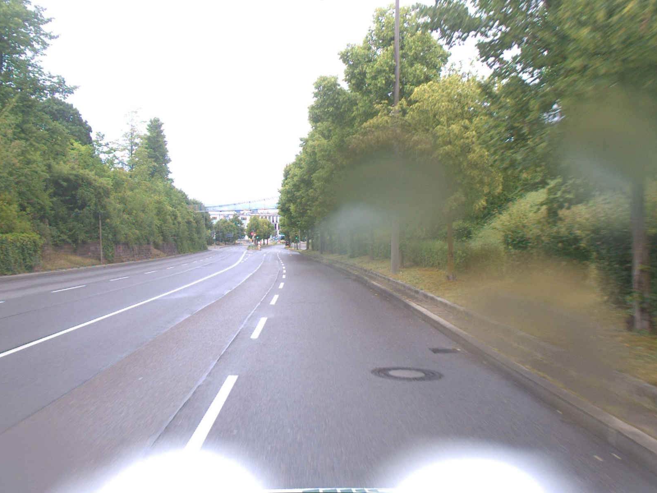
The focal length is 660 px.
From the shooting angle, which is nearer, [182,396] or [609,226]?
[182,396]

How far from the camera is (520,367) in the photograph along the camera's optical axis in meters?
7.78

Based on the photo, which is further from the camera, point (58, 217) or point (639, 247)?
point (58, 217)

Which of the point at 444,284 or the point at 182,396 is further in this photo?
the point at 444,284

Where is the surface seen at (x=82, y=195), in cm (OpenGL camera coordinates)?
(-1407, 279, -3777)

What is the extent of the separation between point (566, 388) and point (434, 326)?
19.0ft

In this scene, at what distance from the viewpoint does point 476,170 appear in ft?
51.8

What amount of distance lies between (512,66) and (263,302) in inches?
418

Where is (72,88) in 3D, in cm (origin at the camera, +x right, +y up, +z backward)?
(-1264, 744, -3254)

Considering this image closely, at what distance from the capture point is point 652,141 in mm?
7027

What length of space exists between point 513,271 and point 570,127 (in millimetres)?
7772

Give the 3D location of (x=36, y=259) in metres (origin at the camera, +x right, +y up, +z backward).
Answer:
(-12.05, -0.50, -27.22)

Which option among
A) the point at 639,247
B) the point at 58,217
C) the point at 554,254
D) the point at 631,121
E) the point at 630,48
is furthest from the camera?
the point at 58,217

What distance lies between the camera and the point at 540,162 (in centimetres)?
791

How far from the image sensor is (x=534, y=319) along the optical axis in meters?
10.2

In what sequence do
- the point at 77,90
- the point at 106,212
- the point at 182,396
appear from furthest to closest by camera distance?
the point at 106,212
the point at 77,90
the point at 182,396

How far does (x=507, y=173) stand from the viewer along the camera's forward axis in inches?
348

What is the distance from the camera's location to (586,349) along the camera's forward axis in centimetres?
750

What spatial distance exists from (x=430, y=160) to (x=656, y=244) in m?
8.04

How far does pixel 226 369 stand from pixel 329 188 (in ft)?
92.1

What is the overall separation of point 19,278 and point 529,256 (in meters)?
18.9

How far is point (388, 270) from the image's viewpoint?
27292mm

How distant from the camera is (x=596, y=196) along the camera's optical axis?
29.7ft
